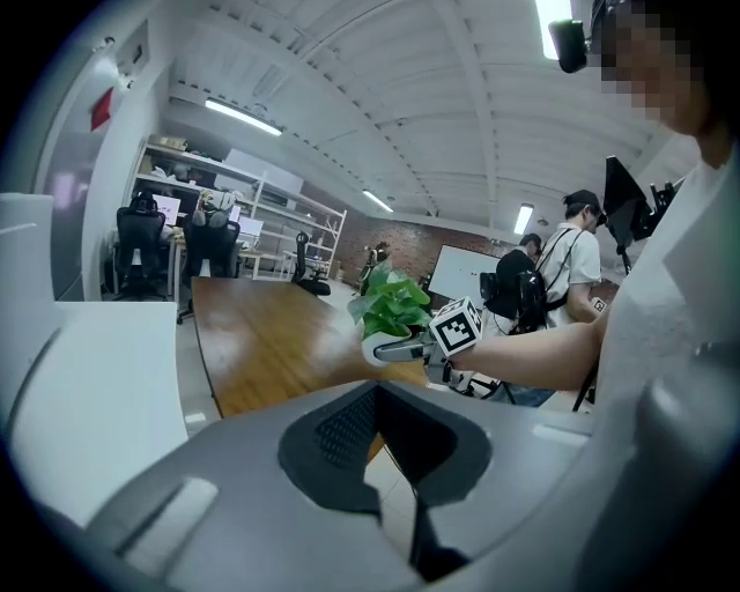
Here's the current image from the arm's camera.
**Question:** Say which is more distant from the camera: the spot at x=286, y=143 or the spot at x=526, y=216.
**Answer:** The spot at x=286, y=143.

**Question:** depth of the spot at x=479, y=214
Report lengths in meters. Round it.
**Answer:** 3.6m.

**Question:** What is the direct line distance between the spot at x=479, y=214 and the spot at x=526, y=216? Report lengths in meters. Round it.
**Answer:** 1.7m.

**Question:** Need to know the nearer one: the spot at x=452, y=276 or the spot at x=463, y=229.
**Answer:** The spot at x=452, y=276.

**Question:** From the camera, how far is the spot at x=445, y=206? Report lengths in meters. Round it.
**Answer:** 3.9m.

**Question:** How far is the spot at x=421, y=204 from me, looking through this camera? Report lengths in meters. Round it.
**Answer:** 4.1m.

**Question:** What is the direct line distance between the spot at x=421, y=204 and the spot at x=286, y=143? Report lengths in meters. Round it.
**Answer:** 3.4m.

